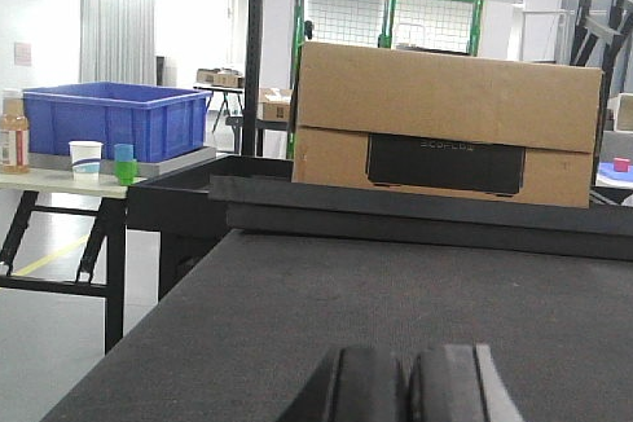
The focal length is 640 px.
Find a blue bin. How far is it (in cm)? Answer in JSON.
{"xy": [115, 122], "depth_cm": 143.7}
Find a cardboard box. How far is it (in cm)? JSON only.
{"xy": [445, 123], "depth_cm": 95.2}
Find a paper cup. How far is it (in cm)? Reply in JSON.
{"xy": [86, 161], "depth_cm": 137.3}
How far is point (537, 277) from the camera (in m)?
0.85
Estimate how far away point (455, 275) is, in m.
0.83
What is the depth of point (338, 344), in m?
0.59
